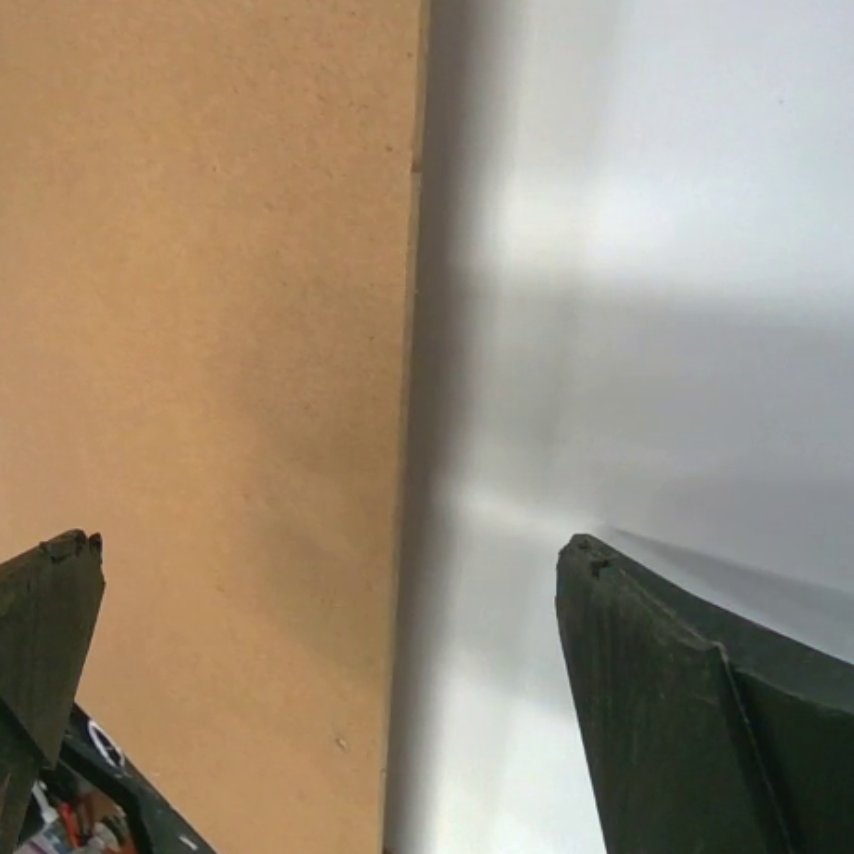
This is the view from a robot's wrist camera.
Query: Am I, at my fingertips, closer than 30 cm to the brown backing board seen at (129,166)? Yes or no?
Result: Yes
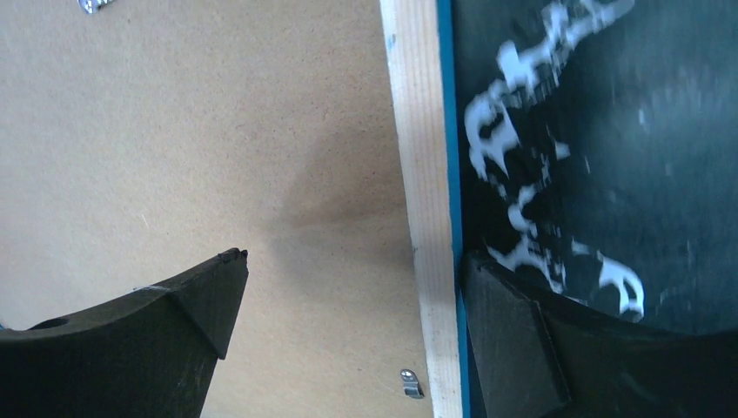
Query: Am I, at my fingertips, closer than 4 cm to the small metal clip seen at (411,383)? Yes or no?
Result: No
